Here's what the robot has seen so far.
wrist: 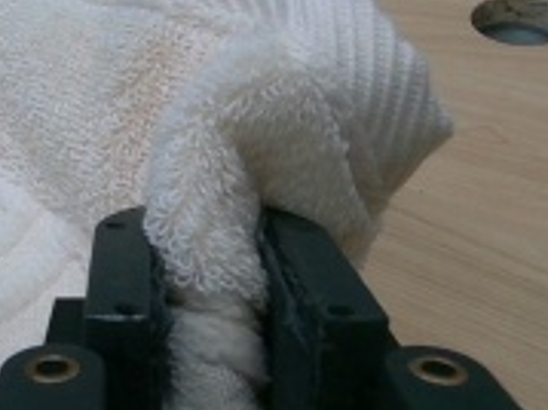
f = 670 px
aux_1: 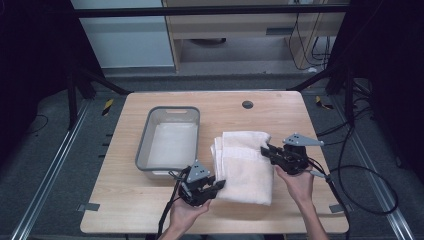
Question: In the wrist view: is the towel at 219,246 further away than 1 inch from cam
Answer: Yes.

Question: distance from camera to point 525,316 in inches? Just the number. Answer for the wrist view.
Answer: 10.0

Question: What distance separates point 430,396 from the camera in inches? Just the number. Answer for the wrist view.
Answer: 2.7

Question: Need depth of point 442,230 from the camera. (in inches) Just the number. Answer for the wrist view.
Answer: 11.1

